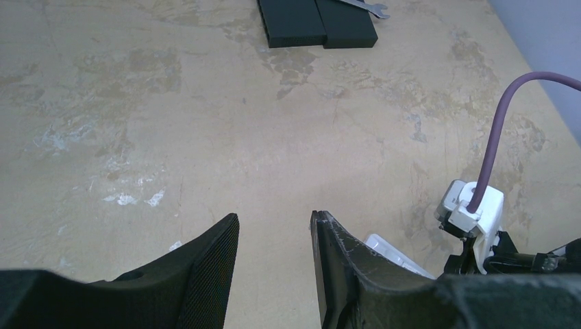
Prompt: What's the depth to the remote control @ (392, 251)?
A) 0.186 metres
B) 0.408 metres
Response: B) 0.408 metres

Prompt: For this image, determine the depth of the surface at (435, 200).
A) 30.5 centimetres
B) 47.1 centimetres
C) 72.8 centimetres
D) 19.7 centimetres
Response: B) 47.1 centimetres

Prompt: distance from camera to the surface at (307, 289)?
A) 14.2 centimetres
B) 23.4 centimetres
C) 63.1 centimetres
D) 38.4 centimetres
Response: D) 38.4 centimetres

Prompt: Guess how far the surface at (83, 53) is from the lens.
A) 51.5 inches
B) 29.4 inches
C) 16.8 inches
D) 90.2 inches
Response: C) 16.8 inches

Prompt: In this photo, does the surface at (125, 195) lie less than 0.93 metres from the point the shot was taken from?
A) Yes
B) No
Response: A) Yes

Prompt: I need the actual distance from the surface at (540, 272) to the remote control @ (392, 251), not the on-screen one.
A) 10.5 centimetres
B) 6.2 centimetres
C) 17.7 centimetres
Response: C) 17.7 centimetres

